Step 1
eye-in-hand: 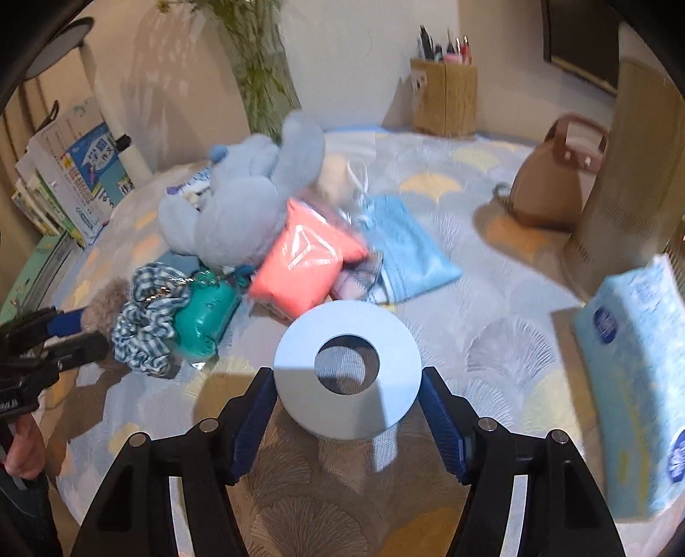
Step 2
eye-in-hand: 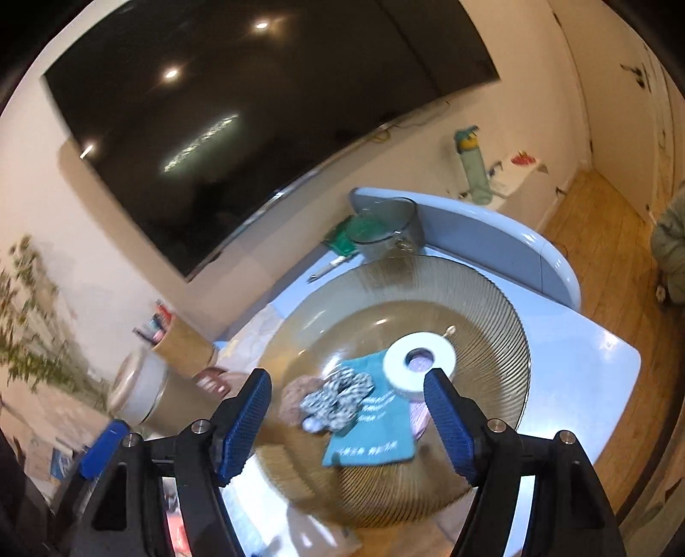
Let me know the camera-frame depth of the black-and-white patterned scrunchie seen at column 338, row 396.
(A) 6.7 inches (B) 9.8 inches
B

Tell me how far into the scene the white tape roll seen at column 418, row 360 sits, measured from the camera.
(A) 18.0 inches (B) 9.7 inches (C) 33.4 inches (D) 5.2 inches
B

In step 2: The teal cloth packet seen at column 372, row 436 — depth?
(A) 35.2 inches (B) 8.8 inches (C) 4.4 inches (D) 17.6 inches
B

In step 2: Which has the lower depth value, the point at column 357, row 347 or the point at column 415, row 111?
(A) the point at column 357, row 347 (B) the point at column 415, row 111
A

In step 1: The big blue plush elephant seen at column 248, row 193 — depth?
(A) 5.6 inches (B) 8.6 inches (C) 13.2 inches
A

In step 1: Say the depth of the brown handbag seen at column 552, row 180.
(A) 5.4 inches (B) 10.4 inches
A

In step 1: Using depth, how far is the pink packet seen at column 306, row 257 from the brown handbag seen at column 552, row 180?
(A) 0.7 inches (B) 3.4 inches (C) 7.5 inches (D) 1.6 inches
C

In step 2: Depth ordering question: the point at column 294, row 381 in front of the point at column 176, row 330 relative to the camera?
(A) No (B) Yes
B

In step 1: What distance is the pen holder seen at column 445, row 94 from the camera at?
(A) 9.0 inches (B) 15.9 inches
A

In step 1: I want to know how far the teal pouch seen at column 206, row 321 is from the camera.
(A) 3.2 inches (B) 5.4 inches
B

